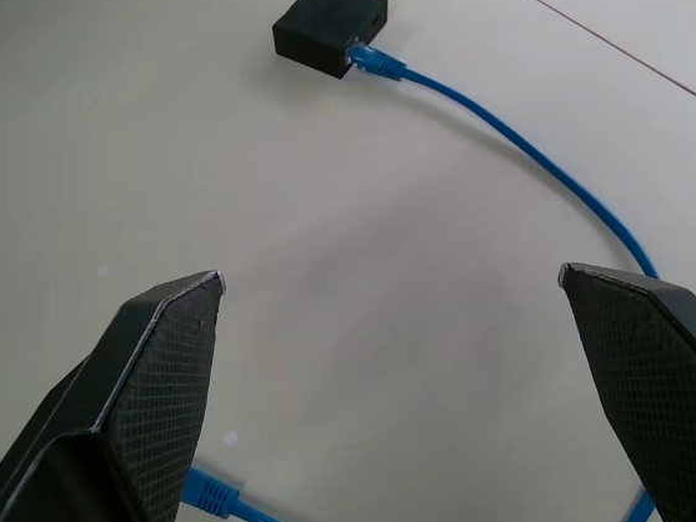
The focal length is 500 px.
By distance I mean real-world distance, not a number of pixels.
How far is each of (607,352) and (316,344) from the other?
0.376 feet

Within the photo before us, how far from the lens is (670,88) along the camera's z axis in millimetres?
256

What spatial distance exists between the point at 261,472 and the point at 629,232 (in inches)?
6.92

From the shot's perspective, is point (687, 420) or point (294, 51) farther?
point (294, 51)

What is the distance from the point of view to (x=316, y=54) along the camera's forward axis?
0.257 m

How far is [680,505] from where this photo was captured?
66 mm

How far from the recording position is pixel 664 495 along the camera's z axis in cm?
7.0

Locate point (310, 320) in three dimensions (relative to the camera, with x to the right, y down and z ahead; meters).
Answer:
(-0.014, 0.023, 0.188)

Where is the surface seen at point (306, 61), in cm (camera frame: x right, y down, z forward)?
(-2.2, -10.6, 26.3)

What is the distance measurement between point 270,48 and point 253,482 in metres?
0.219

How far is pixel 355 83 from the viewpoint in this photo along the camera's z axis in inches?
10.13

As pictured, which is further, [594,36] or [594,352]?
[594,36]

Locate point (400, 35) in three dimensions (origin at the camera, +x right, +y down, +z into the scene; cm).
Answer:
(3.0, -12.7, 27.7)

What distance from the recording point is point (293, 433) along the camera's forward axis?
0.170 metres

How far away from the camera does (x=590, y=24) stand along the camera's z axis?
280 mm

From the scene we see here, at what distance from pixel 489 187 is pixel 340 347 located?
10.1 centimetres

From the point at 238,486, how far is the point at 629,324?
0.443 feet

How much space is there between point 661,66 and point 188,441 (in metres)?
0.301

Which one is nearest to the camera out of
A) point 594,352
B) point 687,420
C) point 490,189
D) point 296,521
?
point 687,420

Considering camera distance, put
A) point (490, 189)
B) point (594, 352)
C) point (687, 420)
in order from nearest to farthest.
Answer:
point (687, 420) < point (594, 352) < point (490, 189)

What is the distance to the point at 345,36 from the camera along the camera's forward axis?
10.04 inches

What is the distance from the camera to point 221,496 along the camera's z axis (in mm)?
156
